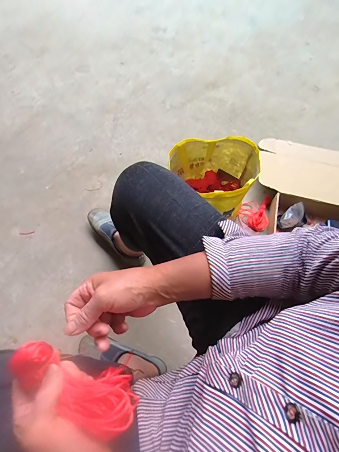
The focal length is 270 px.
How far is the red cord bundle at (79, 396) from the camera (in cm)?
29.0
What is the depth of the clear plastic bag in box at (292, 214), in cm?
90.3
